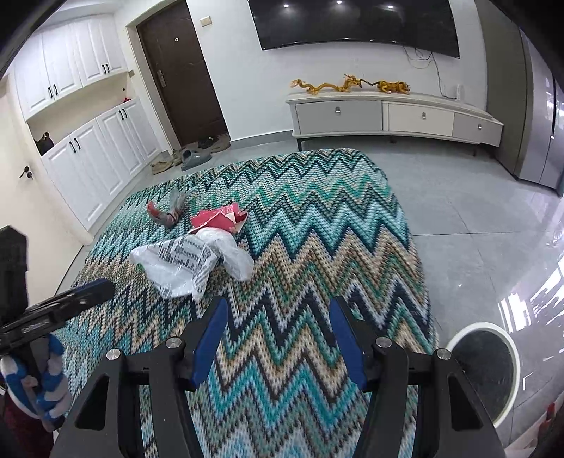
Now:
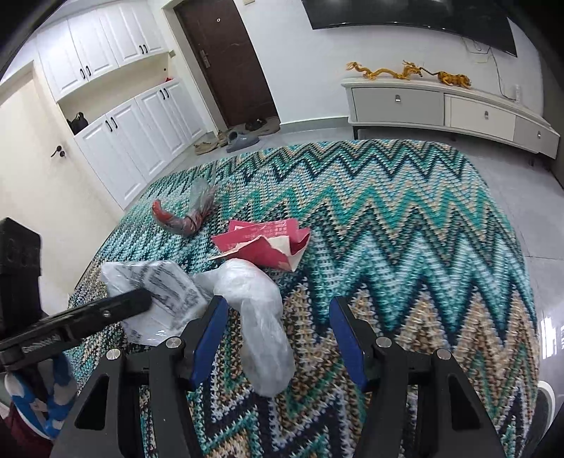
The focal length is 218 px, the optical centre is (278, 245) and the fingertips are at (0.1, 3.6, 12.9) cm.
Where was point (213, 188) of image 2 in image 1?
[184, 194]
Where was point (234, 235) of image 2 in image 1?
[204, 216]
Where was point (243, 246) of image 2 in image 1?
[210, 220]
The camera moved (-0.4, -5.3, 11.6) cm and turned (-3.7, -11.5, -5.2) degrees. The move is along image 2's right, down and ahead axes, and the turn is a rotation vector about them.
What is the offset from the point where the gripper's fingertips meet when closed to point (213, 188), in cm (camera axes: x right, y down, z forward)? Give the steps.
Same point in image 1: (184, 194)
Lens distortion: too large to triangulate
Depth by eye ≈ 24.3 cm
Right of the camera ≈ -7.6 cm
Down from the camera ≈ -6.8 cm
From the fingertips = (right, down, depth) - fingertips = (-7.6, -6.8, 24.3) - (0.1, 3.6, 12.9) = (-7.7, -10.4, 11.4) cm
Between the fingers? no
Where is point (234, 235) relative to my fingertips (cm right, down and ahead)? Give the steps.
Same point in image 1: (204, 216)
Lens distortion: too large to triangulate
Depth by eye ≈ 15.9 cm
Right of the camera = (x - centre x) * depth / focal length = (234 - 278) * 15.9 / 218 = -3.2 cm
Down from the camera = (y - centre y) * depth / focal length = (235 - 245) * 15.9 / 218 = -0.7 cm
From the fingertips = (right, down, depth) - fingertips = (-3.2, -0.7, 15.9) - (0.1, 3.6, 12.9) = (-3.3, -4.3, 3.0) cm
Between the fingers? no
